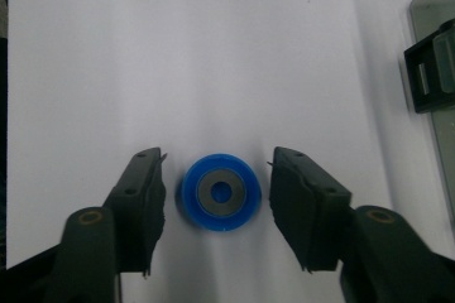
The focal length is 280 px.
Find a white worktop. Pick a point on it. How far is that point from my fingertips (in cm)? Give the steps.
Where the fingertips would meet: at (214, 167), depth ~ 11.2 cm
White worktop: at (191, 76), depth ~ 11.7 cm
Ahead = object depth - fingertip depth = 11.7 - 11.2 = 0.5 cm
Right of the fingertips ~ -0.9 cm
Down from the fingertips ~ -3.8 cm
Total distance = sqrt(ahead**2 + right**2 + down**2) = sqrt(0.5**2 + (-0.9)**2 + (-3.8)**2) = 3.9 cm
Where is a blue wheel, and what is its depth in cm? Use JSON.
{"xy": [219, 192], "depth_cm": 10.5}
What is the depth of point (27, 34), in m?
0.118
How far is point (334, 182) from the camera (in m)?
0.072
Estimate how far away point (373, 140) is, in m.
0.114
